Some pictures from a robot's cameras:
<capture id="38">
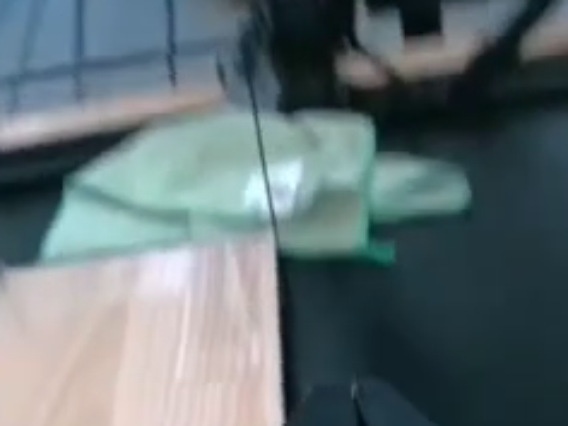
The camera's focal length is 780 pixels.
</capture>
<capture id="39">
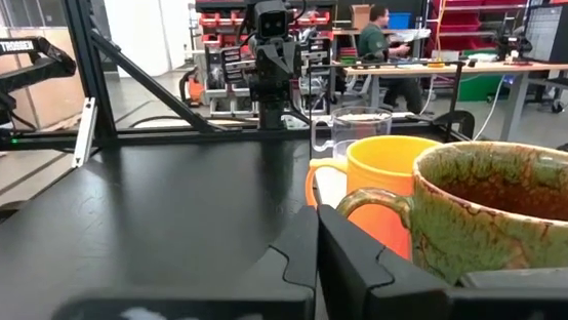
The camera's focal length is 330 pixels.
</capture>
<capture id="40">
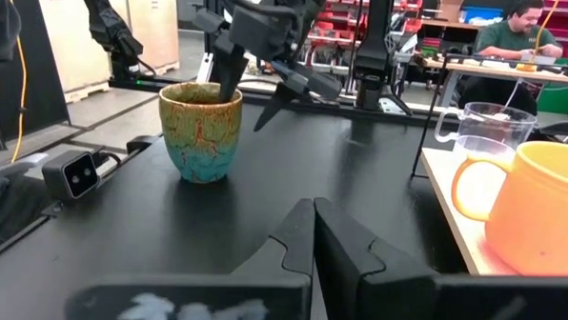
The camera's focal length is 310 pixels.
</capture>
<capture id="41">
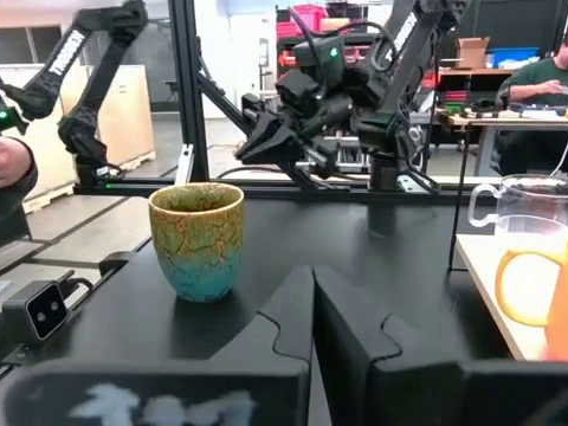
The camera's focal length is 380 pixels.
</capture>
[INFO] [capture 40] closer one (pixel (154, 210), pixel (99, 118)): pixel (154, 210)
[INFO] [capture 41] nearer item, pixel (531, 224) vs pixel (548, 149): pixel (531, 224)
